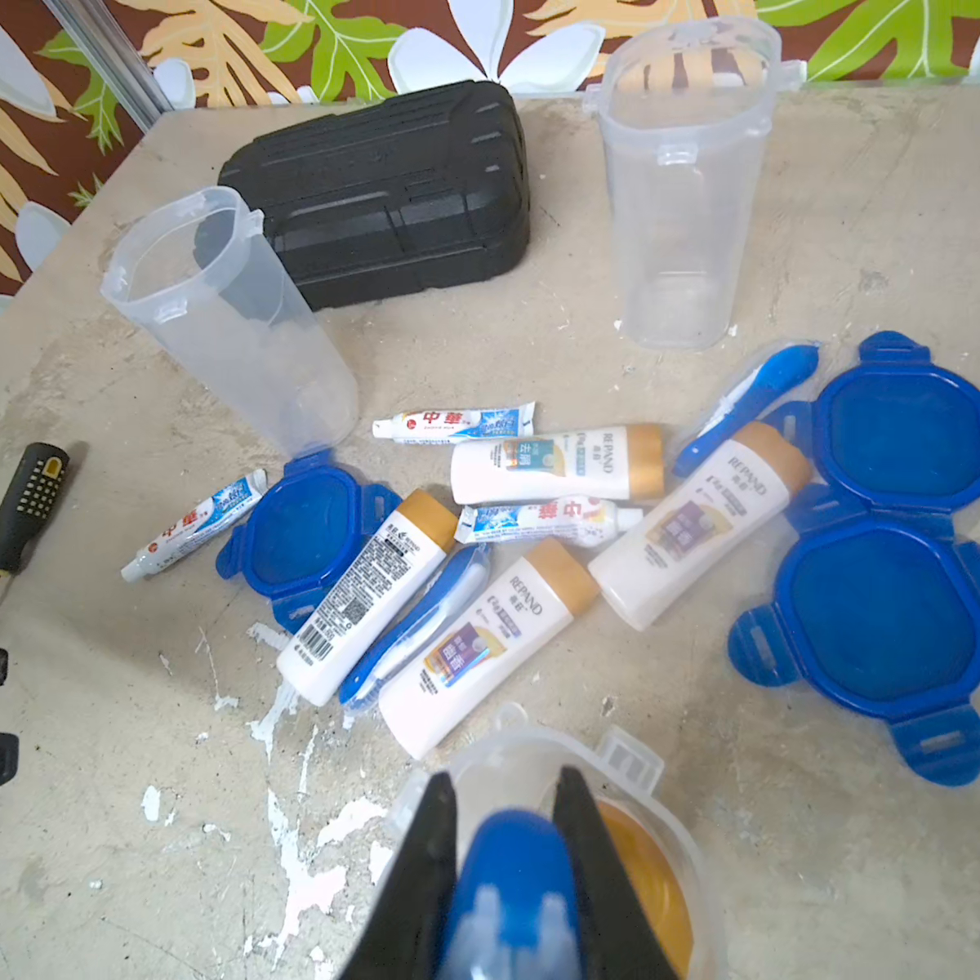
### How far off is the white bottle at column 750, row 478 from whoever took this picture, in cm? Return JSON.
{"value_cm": 27.5}

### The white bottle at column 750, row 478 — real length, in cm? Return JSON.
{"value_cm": 12.0}

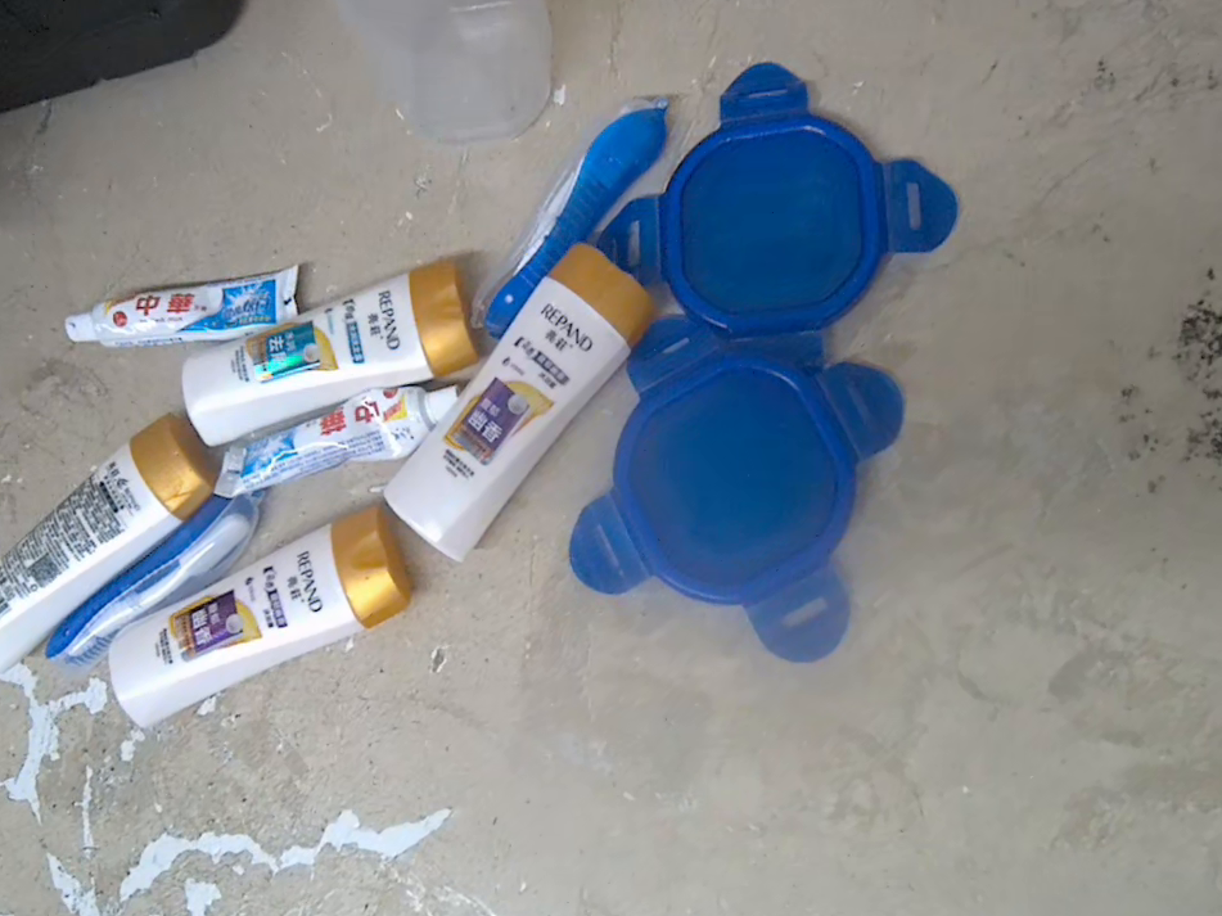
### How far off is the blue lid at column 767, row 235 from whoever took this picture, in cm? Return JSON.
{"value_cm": 32.9}

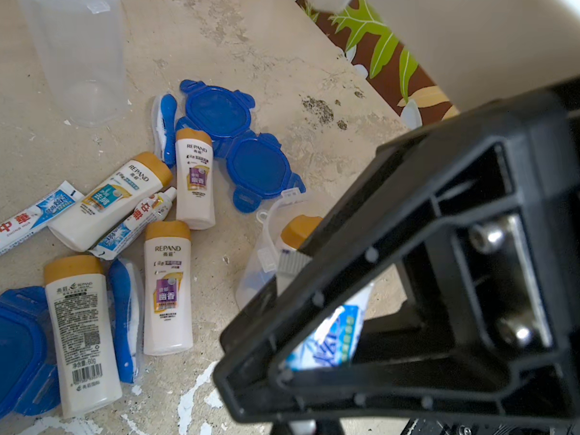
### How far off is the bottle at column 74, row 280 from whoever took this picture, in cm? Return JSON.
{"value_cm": 27.0}

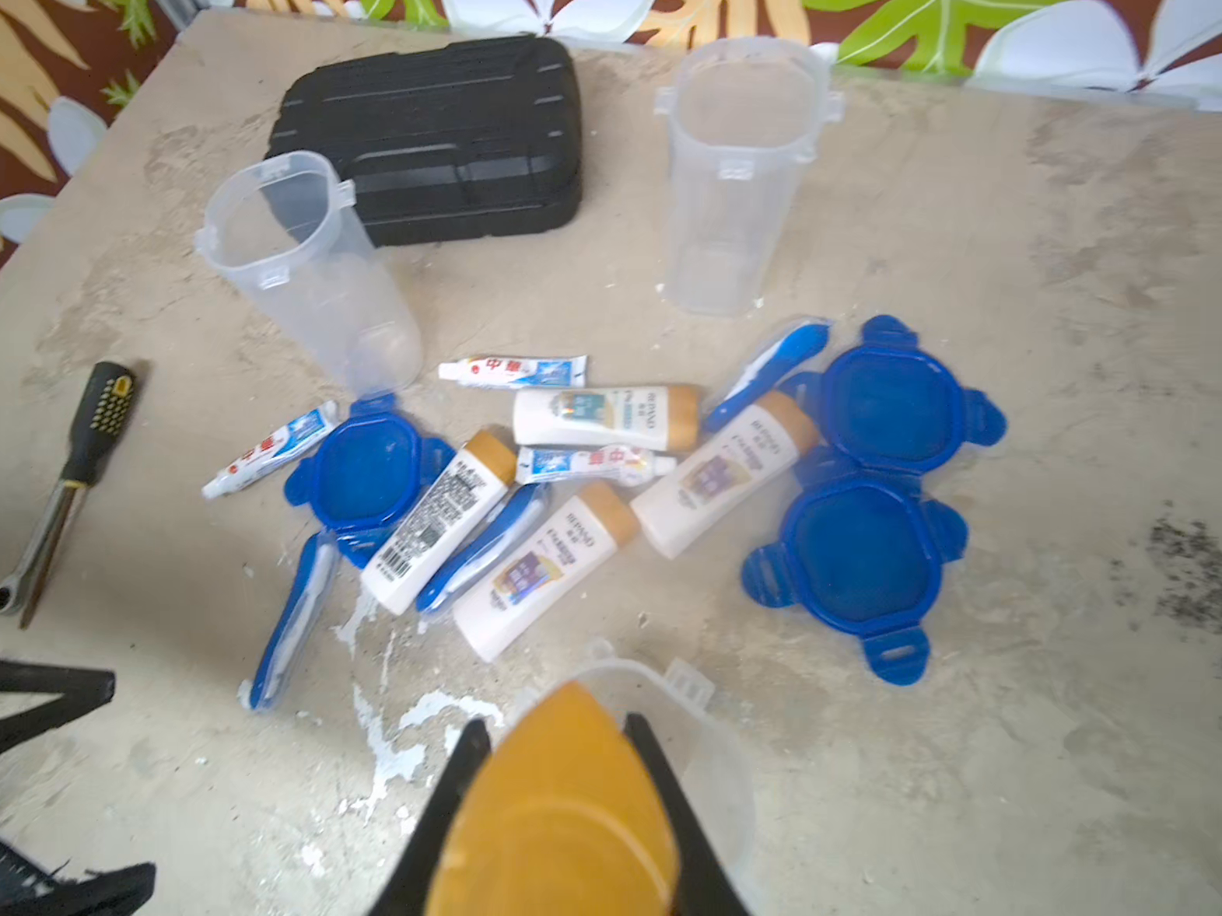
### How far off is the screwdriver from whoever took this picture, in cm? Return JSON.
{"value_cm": 40.9}

